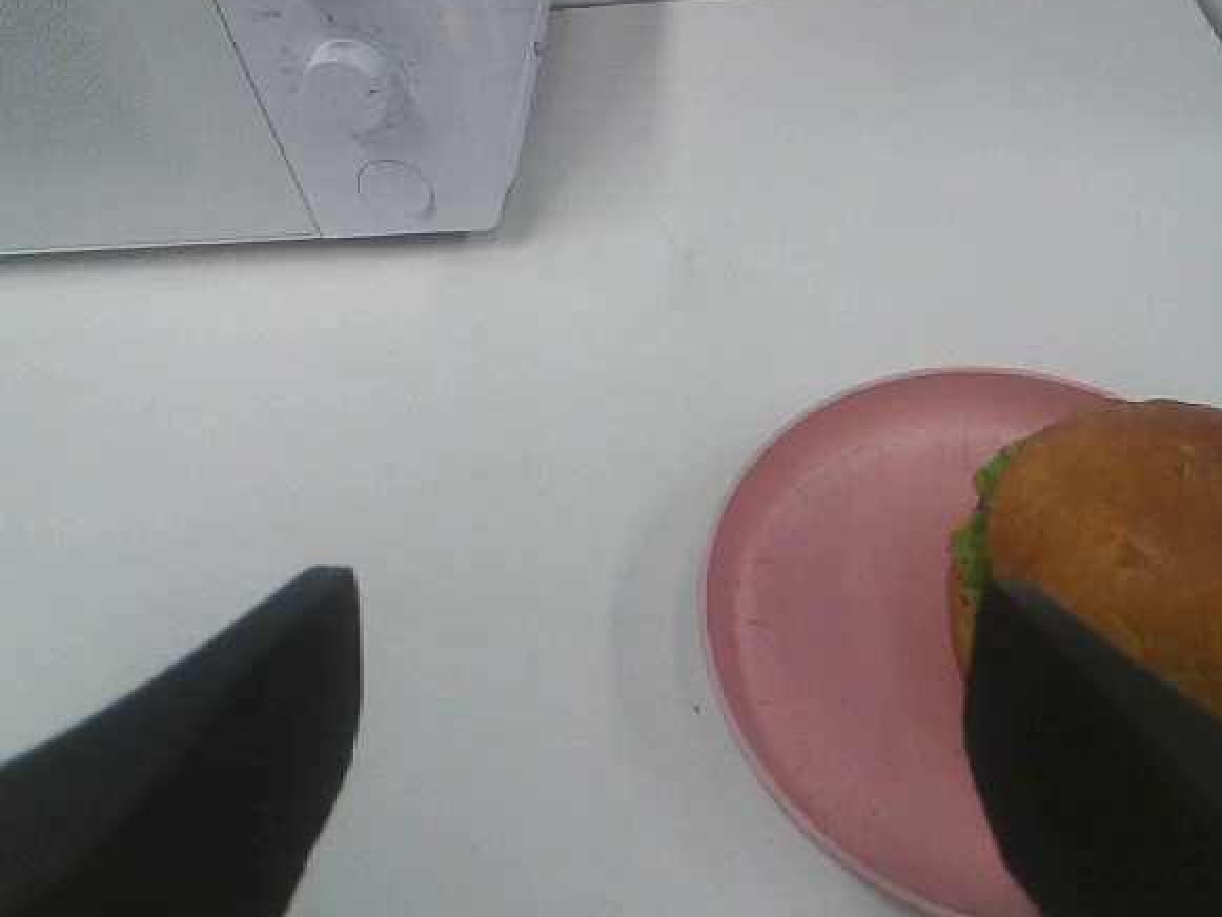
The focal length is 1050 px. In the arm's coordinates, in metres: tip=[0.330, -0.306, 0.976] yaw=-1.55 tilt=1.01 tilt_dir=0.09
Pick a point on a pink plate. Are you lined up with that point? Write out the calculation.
Pink plate: at (844, 621)
Where the gripper would land if lowered vertically: below the image
Offset right in the image ≈ 0.044 m
Offset up in the image ≈ 0.108 m
Image right, in the arm's axes = (cos(yaw), sin(yaw)) = (cos(-1.55), sin(-1.55)) = (0.021, -1.000)
Image up, in the arm's axes = (-sin(yaw), cos(yaw)) = (1.000, 0.021)
Move = offset right × image right + offset up × image up = 0.044 × (0.021, -1.000) + 0.108 × (1.000, 0.021) = (0.109, -0.042) m
New position = tip + move = (0.330, -0.306) + (0.109, -0.042) = (0.439, -0.348) m
Length of the move = √(0.109² + (-0.042)²) = 0.117 m
Lined up (within 0.02 m)? 0.117 ≥ 0.02, so no
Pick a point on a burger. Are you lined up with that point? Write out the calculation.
Burger: at (1176, 541)
Where the gripper would land if lowered vertically: below the image
Offset right in the image ≈ 0.124 m
Offset up in the image ≈ 0.085 m
Image right, in the arm's axes = (cos(yaw), sin(yaw)) = (cos(-1.55), sin(-1.55)) = (0.021, -1.000)
Image up, in the arm's axes = (-sin(yaw), cos(yaw)) = (1.000, 0.021)
Move = offset right × image right + offset up × image up = 0.124 × (0.021, -1.000) + 0.085 × (1.000, 0.021) = (0.088, -0.122) m
New position = tip + move = (0.330, -0.306) + (0.088, -0.122) = (0.418, -0.428) m
Length of the move = √(0.088² + (-0.122)²) = 0.150 m
Lined up (within 0.02 m)? 0.150 ≥ 0.02, so no
